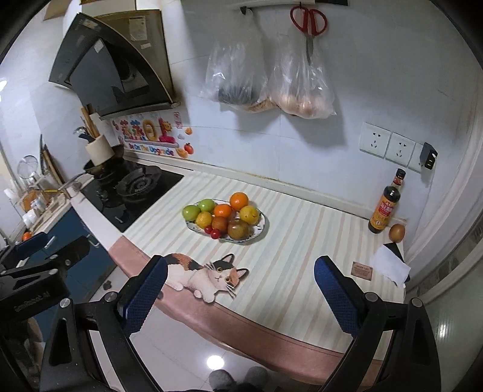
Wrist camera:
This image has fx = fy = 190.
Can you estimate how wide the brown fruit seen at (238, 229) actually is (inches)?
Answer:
2.5 inches.
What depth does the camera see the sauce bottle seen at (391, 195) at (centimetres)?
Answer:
43.2 centimetres.
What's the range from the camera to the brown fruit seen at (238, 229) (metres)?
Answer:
0.539 metres.
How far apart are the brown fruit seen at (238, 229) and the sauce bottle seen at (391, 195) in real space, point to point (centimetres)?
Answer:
48.7 centimetres.
